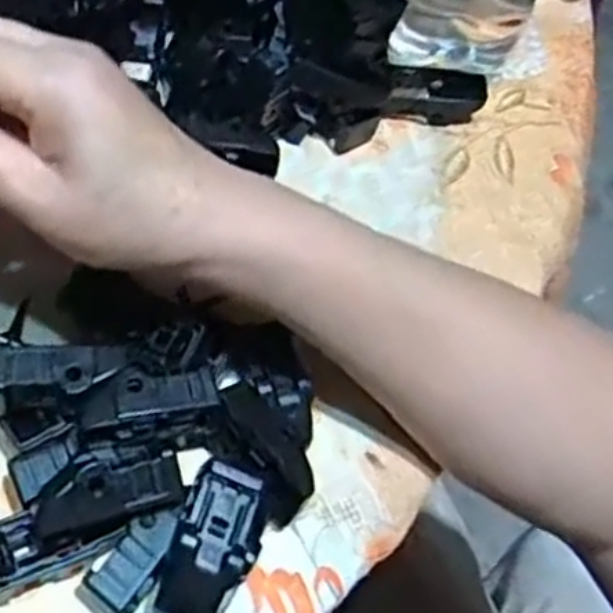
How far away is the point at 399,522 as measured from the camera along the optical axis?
0.348 meters

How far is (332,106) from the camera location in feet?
1.337

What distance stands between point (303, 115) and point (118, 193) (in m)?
0.160

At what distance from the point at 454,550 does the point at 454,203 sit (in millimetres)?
270

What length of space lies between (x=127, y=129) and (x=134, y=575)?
14.5cm

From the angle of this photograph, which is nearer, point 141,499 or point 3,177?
point 3,177

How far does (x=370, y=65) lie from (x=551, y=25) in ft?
0.459

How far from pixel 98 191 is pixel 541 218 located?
0.228 metres

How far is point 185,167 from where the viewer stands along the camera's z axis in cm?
28.2

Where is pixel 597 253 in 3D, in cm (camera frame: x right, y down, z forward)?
(42.6, -8.5, 141.3)

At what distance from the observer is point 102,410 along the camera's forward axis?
1.009 feet

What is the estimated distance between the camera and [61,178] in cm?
26.9

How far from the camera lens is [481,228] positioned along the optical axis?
0.416m

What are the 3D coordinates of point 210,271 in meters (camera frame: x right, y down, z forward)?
(-0.031, -0.012, 0.290)

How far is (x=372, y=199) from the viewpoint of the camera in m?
0.420

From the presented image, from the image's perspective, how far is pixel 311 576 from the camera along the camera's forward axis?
1.085 feet

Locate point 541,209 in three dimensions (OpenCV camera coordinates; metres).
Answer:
(0.105, -0.046, 0.424)

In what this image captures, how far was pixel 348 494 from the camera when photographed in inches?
13.68

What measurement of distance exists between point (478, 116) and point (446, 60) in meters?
0.037
